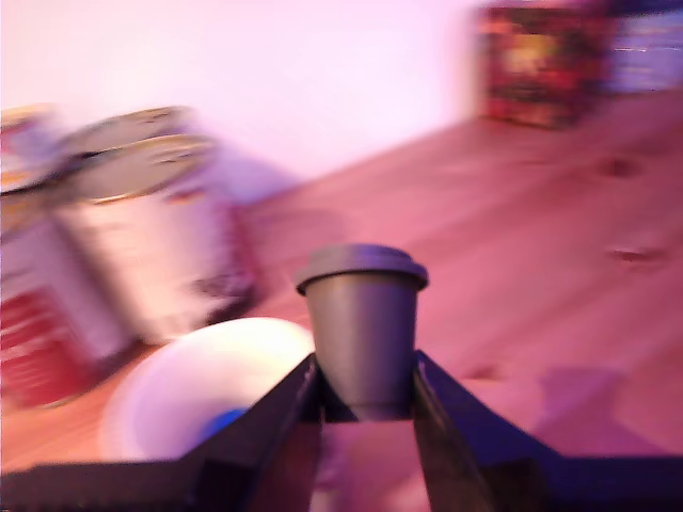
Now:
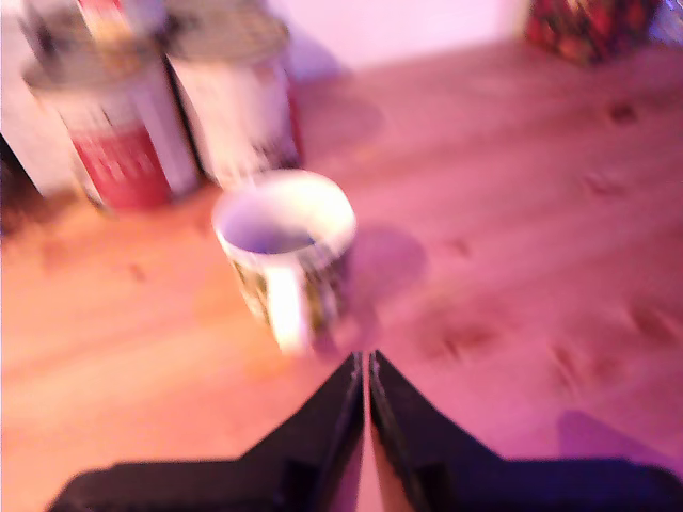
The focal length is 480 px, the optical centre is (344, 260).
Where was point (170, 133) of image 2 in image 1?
[79, 295]
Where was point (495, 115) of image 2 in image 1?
[476, 197]
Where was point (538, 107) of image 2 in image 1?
[521, 179]
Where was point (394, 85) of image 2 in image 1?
[356, 187]
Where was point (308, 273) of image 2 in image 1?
hidden
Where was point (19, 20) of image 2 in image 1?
out of view
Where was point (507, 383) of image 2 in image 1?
out of view
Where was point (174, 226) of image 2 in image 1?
[100, 414]
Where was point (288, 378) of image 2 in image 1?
out of view
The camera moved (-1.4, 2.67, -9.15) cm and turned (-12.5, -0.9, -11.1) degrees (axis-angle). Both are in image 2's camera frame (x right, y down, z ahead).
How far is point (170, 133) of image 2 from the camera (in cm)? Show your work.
In image 1: (79, 295)
Lens distortion: small
With the camera's turn undone = (79, 295) rotated by (12.5, 0.9, 11.1) degrees = (92, 139)
Disparity in x = 92 − 170 = -78 px
Pixels from centre = 92 − 344 = -252 px
Depth = (focal length × move right − pixels from centre × move ahead) ÷ disparity = (480 × (-1.4) − (-252) × (-9.15)) ÷ (-78) = (-672 − 2305.8) ÷ (-78) = -2977.8 ÷ (-78) = 38.2 cm
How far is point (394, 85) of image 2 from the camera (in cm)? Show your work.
In image 1: (356, 187)
Lens distortion: small
With the camera's turn undone = (356, 187) rotated by (12.5, 0.9, 11.1) degrees = (390, 80)
Disparity in y = 80 − 85 = -5 px, too small to triangulate
Estimated depth ≈ 56.5 cm
